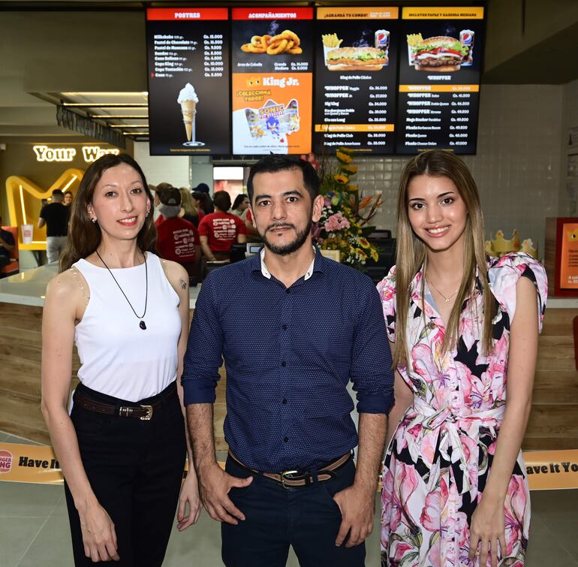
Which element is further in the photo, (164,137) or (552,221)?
(164,137)

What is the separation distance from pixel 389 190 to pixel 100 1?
3018 millimetres

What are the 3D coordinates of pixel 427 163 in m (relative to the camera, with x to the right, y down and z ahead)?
(0.36, -0.31, 1.58)

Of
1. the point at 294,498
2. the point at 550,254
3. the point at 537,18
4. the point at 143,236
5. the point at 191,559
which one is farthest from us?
the point at 537,18

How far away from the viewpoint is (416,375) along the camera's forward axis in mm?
1640

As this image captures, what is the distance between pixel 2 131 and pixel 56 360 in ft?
46.1

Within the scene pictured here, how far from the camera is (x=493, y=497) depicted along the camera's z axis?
151 cm

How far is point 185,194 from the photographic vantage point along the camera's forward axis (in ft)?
18.7

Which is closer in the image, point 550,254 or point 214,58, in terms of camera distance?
point 550,254

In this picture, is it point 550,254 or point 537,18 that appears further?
point 537,18

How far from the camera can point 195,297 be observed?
11.2ft

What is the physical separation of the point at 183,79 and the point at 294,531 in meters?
4.16

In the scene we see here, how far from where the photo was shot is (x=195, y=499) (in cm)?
180

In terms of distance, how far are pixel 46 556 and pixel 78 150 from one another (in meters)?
14.2

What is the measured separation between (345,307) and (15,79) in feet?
18.1

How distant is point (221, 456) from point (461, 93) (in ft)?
11.1

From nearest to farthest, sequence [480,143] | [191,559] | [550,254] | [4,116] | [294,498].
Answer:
1. [294,498]
2. [191,559]
3. [550,254]
4. [480,143]
5. [4,116]

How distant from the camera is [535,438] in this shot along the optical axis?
3.71 meters

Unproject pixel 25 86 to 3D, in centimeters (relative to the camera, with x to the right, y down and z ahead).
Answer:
(-250, -187, 579)

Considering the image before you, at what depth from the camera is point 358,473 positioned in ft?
5.08

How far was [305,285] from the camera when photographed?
5.19 ft

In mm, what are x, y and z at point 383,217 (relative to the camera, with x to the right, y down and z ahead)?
(896, -628, 5805)

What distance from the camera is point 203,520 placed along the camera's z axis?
3.08 metres
